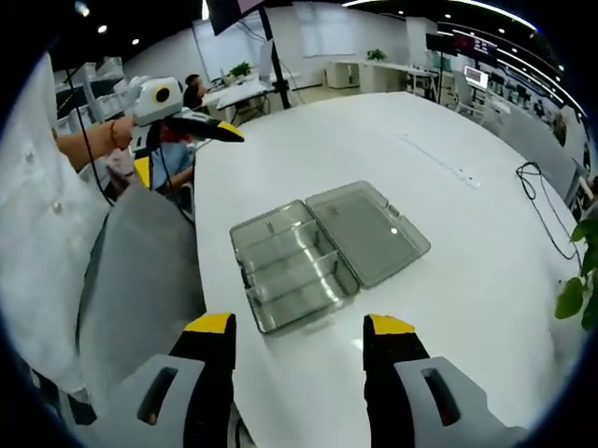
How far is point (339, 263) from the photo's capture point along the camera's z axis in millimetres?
232

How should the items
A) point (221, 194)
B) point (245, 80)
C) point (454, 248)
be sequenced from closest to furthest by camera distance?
point (454, 248), point (221, 194), point (245, 80)

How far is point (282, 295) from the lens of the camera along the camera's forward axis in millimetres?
244

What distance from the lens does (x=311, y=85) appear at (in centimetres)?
399.8

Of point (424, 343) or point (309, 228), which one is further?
point (309, 228)

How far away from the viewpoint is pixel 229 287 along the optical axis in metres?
0.265

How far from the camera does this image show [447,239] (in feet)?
0.827

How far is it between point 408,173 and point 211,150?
1.969ft

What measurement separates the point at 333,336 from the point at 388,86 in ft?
14.185

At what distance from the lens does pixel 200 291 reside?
0.992ft

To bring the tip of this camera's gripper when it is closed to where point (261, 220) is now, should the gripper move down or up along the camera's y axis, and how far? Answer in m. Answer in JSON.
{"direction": "up", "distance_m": 0.073}

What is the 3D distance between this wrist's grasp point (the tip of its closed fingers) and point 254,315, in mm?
87

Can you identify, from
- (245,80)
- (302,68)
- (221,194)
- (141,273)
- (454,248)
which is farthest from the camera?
(302,68)

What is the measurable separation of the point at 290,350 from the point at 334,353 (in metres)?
0.052

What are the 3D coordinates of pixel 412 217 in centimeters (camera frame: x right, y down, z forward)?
(18.8, -1.9, 29.2)

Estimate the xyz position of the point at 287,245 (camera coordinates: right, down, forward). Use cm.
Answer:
(-1.8, 2.5, 29.2)

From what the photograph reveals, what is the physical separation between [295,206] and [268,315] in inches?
6.19

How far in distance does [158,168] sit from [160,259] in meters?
0.728

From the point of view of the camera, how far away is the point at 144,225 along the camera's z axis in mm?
256

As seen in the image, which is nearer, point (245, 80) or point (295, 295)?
point (295, 295)

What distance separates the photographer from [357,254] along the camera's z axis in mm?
238

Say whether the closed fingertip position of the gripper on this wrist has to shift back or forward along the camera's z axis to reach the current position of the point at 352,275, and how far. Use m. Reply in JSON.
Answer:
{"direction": "forward", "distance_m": 0.083}

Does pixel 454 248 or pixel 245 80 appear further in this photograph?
pixel 245 80

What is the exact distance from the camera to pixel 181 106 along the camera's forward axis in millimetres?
223

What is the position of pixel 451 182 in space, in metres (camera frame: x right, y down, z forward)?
(0.332, -0.100, 0.329)

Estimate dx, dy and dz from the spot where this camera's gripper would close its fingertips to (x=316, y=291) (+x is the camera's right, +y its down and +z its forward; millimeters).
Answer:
(17, 19, 116)

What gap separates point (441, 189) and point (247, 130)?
65.2 centimetres
